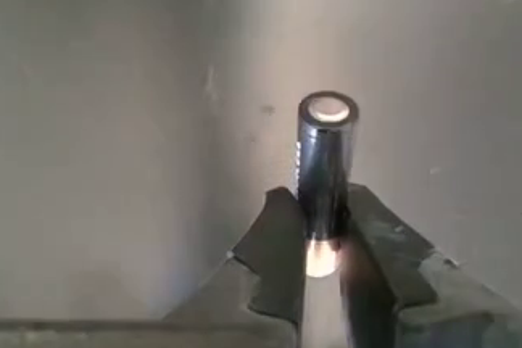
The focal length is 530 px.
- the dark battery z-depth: 90 millimetres
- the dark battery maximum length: 34 millimetres
